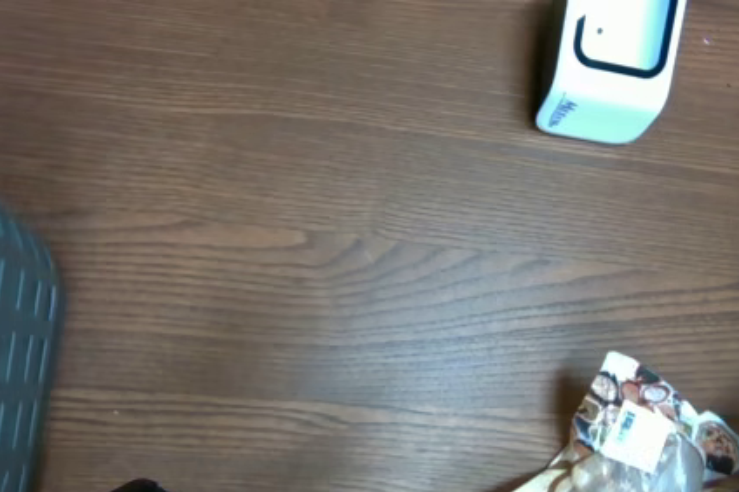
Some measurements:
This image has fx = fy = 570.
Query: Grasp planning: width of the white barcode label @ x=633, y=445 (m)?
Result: About 0.036 m.
